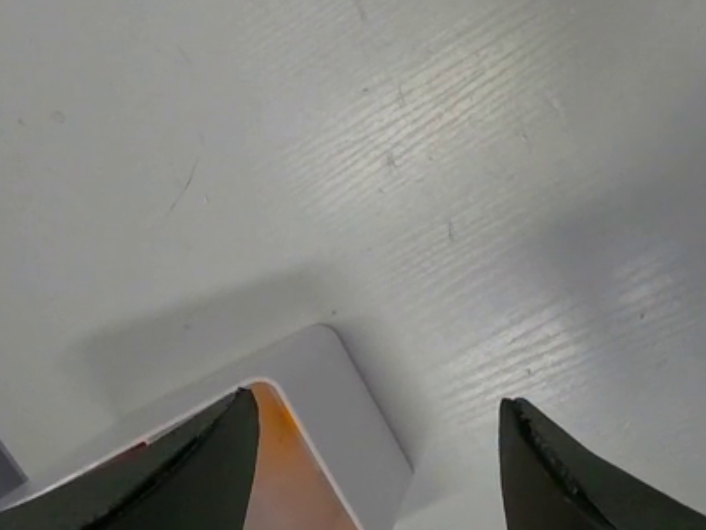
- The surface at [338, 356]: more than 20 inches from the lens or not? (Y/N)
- N
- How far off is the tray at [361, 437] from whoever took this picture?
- 29.8 centimetres, roughly.
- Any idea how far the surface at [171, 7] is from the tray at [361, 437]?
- About 20.4 centimetres.
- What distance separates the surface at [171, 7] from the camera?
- Approximately 31.4 centimetres.
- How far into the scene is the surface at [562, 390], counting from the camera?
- Somewhere near 29.8 centimetres.
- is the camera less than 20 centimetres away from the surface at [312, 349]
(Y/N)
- N
